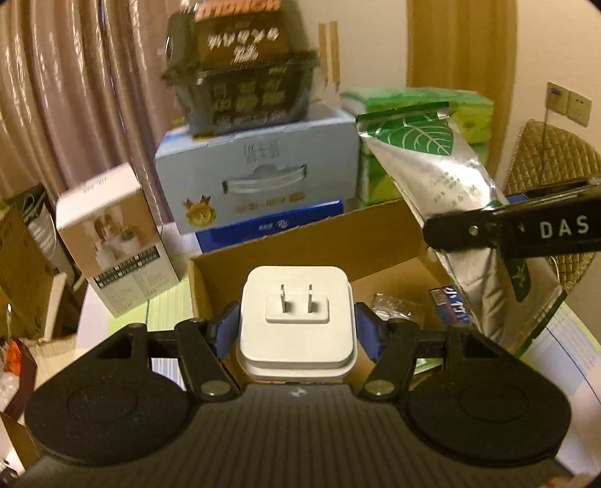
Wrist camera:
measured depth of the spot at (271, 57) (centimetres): 27
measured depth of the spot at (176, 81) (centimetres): 27
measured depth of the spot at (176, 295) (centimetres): 42
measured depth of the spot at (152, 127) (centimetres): 110
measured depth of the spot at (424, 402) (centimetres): 5
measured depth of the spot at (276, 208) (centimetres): 40
